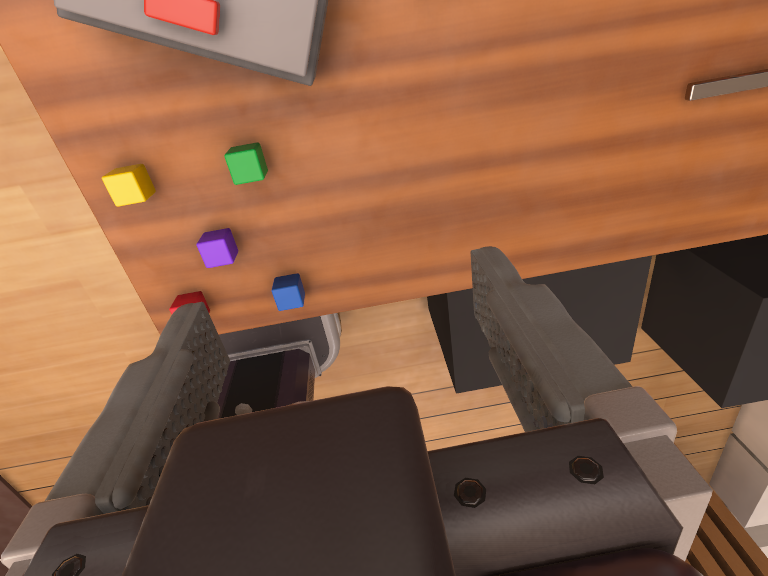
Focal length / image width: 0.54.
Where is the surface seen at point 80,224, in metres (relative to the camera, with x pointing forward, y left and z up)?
(1.152, 0.816, 0.171)

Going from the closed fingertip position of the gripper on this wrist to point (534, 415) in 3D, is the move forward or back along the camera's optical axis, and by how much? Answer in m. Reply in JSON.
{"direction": "back", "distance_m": 0.047}

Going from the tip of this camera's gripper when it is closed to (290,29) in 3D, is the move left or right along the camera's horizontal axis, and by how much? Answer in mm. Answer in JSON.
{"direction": "left", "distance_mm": 45}

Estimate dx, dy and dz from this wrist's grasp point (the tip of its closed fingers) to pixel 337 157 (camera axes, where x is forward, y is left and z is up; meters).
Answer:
(0.220, 0.027, 0.122)

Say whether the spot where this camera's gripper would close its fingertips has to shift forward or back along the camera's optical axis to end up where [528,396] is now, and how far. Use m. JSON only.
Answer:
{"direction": "back", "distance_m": 0.045}

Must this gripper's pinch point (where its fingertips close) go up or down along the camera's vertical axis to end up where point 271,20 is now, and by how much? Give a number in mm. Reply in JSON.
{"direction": "up", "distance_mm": 174}

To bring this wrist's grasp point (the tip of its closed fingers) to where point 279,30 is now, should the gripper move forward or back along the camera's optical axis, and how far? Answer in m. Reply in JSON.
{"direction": "forward", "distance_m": 0.114}

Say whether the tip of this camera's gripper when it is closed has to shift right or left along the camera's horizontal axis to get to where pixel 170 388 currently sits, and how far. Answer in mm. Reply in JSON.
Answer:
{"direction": "left", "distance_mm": 42}

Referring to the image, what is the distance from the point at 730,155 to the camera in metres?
0.411

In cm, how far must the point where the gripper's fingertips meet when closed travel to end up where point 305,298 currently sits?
30.0

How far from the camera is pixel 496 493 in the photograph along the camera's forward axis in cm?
6.3

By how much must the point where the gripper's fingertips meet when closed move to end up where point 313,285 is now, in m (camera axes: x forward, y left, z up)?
(0.285, 0.059, 0.010)

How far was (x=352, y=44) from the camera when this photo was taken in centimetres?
33.3

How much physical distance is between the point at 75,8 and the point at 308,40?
137 millimetres

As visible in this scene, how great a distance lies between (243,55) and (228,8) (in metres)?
0.026

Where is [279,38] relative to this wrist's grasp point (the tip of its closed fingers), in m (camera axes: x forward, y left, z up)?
(0.116, 0.052, 0.166)

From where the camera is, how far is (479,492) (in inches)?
2.51

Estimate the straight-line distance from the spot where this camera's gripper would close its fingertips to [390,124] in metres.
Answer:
0.257

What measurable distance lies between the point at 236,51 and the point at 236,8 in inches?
0.92

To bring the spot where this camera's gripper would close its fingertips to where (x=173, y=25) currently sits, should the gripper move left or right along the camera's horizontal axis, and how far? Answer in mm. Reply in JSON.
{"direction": "left", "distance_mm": 116}
